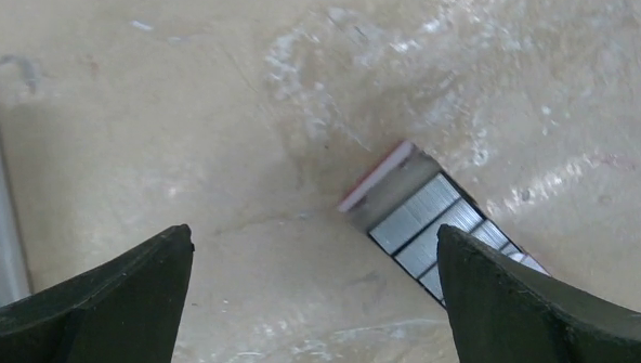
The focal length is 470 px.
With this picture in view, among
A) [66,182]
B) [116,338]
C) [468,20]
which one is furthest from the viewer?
[66,182]

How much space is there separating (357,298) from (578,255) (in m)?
0.091

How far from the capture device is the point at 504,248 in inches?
7.15

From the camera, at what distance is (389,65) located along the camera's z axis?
0.182 metres

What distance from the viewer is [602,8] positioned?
0.173 m

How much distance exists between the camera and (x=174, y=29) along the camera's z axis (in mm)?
185

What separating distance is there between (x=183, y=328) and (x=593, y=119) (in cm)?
19.0

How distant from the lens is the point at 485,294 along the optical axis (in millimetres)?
106

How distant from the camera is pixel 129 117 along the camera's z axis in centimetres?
19.2

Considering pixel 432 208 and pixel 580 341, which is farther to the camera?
pixel 432 208

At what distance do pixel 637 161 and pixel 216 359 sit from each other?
0.630ft

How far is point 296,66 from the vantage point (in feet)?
0.604

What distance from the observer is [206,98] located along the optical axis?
189 millimetres

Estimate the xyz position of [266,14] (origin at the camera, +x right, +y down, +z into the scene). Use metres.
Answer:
(-0.021, -0.065, 0.181)

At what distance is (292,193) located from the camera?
0.633ft

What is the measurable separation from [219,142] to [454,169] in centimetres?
9.5

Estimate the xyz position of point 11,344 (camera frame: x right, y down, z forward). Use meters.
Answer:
(-0.041, 0.022, 0.062)

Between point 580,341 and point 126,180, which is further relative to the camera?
point 126,180

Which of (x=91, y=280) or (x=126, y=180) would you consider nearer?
(x=91, y=280)

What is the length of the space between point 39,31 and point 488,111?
0.183 meters

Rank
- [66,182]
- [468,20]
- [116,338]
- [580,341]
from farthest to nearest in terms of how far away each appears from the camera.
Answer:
[66,182], [468,20], [116,338], [580,341]

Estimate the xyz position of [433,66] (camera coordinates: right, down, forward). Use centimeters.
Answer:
(4.3, -4.4, 18.1)

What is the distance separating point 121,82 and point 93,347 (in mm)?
133
